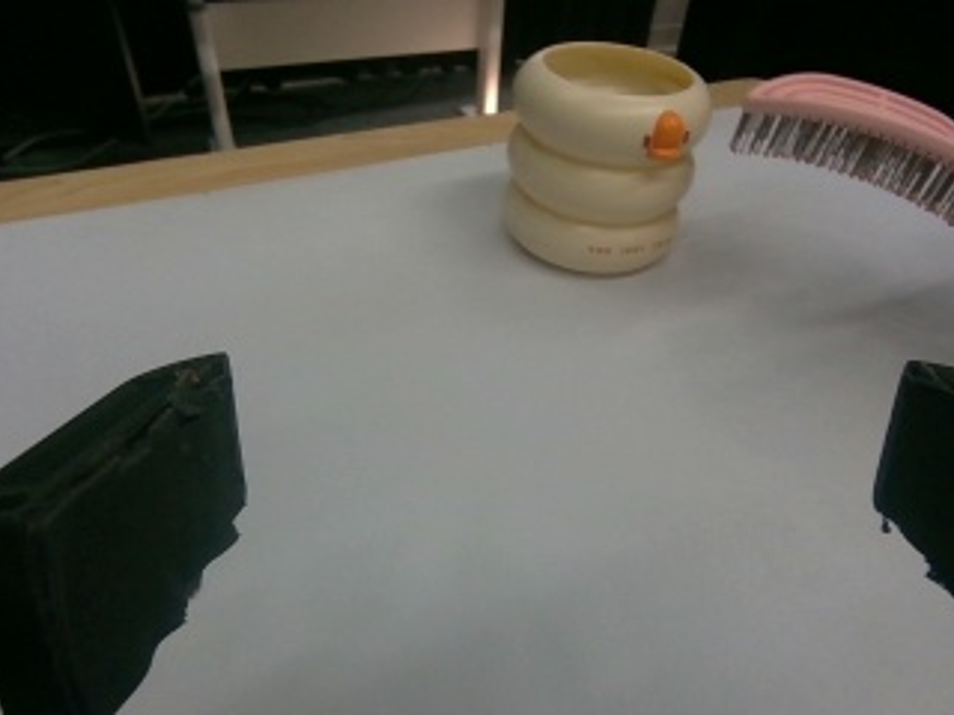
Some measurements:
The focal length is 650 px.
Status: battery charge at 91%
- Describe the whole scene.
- A pale grey-white tabletop with a wooden edge holds a cream, ringed container with an orange beak on it. Part of a pink brush is visible at the right, and two dark gripper fingers reach in from the sides. The background is dark, with a pale panel and legs behind the table.
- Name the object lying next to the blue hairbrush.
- The brush is pink; a cream cup is beside it.
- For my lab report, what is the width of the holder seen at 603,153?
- approximately 0.099 m
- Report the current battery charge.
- The battery charge is at 91%.
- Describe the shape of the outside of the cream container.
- Stacked, rounded rings
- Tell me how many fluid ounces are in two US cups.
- Two US cups contain 16 US fluid ounces.
